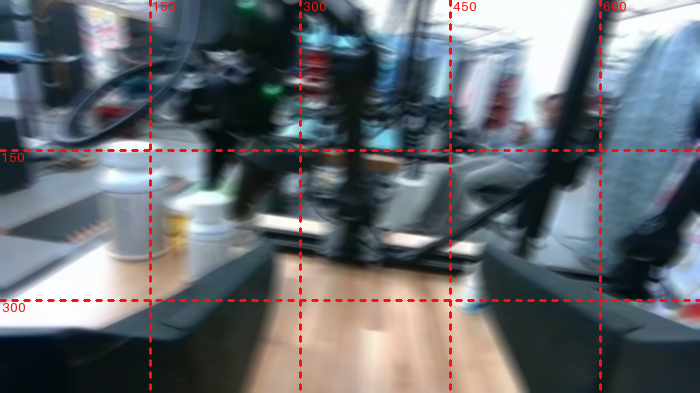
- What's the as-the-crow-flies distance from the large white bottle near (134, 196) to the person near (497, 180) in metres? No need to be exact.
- 2.6m
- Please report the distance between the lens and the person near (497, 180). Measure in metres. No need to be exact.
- 2.7m
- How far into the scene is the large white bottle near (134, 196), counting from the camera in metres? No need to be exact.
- 0.4m
